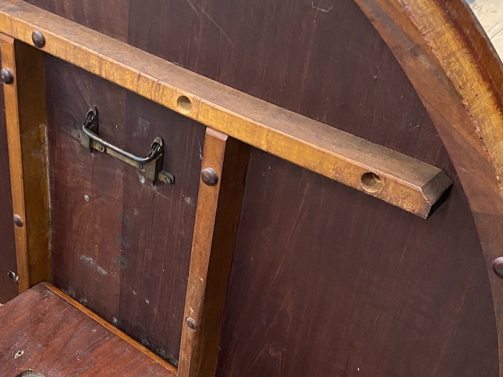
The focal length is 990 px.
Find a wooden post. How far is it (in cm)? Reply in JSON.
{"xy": [208, 288], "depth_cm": 119.3}
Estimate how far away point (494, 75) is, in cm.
88.4
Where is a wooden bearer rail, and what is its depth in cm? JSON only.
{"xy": [194, 94], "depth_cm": 106.5}
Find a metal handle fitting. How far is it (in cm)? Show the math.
Location: (123, 155)
Opposite edges: (81, 127), (173, 176)
Size in pixels = sqrt((173 - 81)^2 + (176 - 127)^2) = 104 px
True size ≈ 12.8 cm
Depth = focal length * true size / size in pixels = 990 * 12.8 / 104 = 121.8 cm
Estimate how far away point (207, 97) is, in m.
1.062
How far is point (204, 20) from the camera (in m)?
1.058
